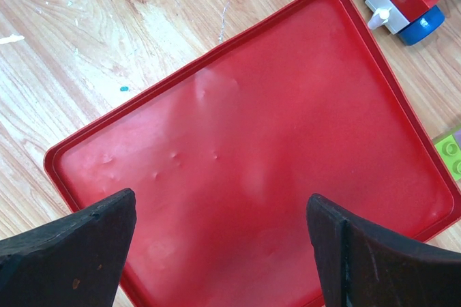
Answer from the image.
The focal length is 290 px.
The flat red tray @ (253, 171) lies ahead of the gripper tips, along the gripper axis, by 5.1 centimetres.
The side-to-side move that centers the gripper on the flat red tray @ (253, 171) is 2.1 centimetres right.
